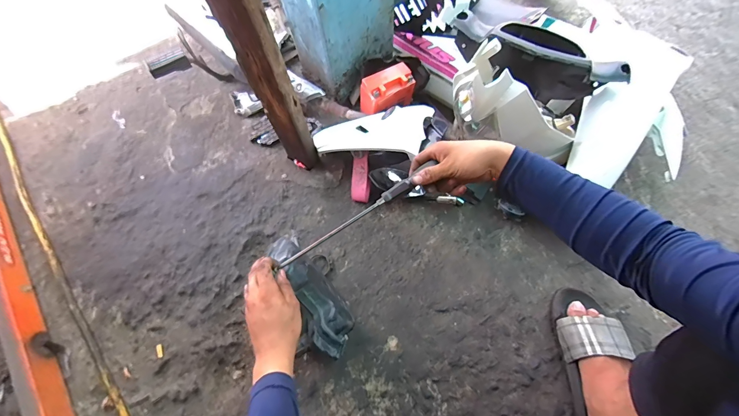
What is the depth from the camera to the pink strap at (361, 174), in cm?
74.1
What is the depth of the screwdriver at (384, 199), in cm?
50.2
